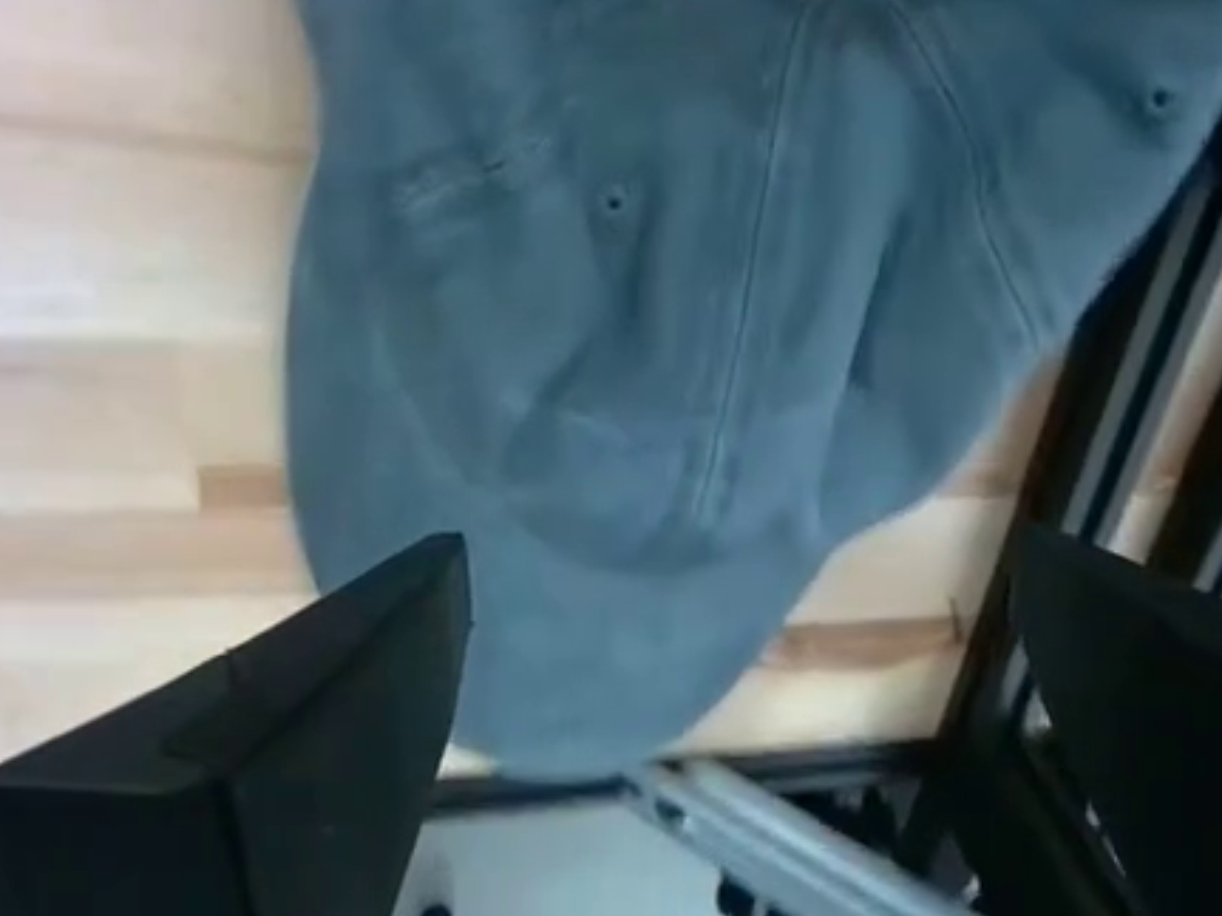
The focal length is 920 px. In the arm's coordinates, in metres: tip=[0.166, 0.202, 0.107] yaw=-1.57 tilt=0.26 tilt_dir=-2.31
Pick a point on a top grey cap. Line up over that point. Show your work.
Top grey cap: pixel (755, 163)
Going straight down, the gripper lands at: (640, 277)
Offset right in the image ≈ 0.025 m
Offset up in the image ≈ 0.021 m
Image right, in the arm's axes = (cos(yaw), sin(yaw)) = (cos(-1.57), sin(-1.57)) = (0.001, -1.000)
Image up, in the arm's axes = (-sin(yaw), cos(yaw)) = (1.000, 0.001)
Move = offset right × image right + offset up × image up = 0.025 × (0.001, -1.000) + 0.021 × (1.000, 0.001) = (0.021, -0.025) m
New position = tip + move = (0.166, 0.202) + (0.021, -0.025) = (0.187, 0.177) m
Distance to move = √(0.021² + (-0.025)²) = 0.033 m
Lined up already (within 0.02 m)? 0.033 ≥ 0.02, so no
